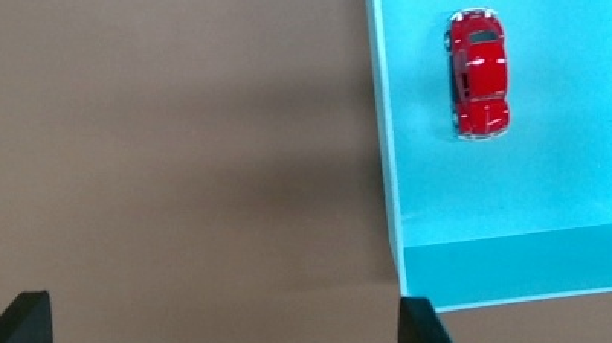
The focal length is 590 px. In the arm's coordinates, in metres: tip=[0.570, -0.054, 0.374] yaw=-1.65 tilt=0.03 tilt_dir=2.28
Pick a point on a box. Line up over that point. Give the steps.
Box: pixel (379, 80)
Where the gripper would land: (262, 105)
Offset right in the picture ≈ 0.095 m
Offset up in the picture ≈ 0.028 m
Picture right, in the arm's axes = (cos(yaw), sin(yaw)) = (cos(-1.65), sin(-1.65)) = (-0.079, -0.997)
Picture up, in the arm's axes = (-sin(yaw), cos(yaw)) = (0.997, -0.079)
Move = offset right × picture right + offset up × picture up = 0.095 × (-0.079, -0.997) + 0.028 × (0.997, -0.079) = (0.020, -0.097) m
Target = tip + move = (0.570, -0.054) + (0.020, -0.097) = (0.590, -0.151) m
Length of the move = √(0.020² + (-0.097)²) = 0.099 m
Lined up to begin with (within 0.02 m)? 0.099 ≥ 0.02, so no
